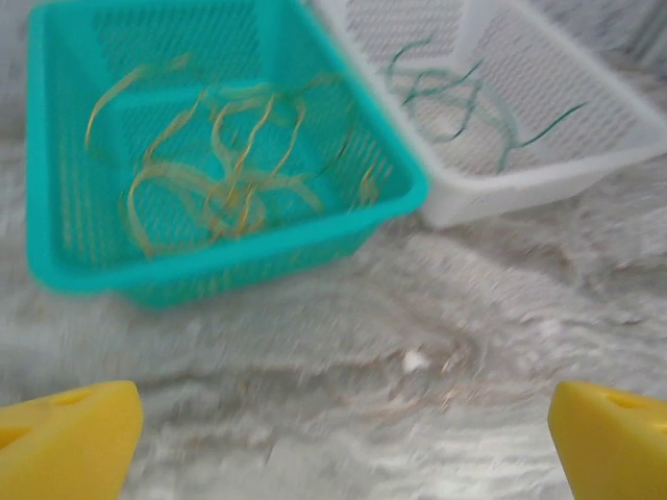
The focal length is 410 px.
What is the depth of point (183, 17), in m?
0.44
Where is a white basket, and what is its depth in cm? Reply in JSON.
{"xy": [540, 72], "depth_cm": 48.5}
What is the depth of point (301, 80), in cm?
44.8
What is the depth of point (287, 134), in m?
0.46
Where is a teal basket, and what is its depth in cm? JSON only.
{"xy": [242, 42], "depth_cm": 47.7}
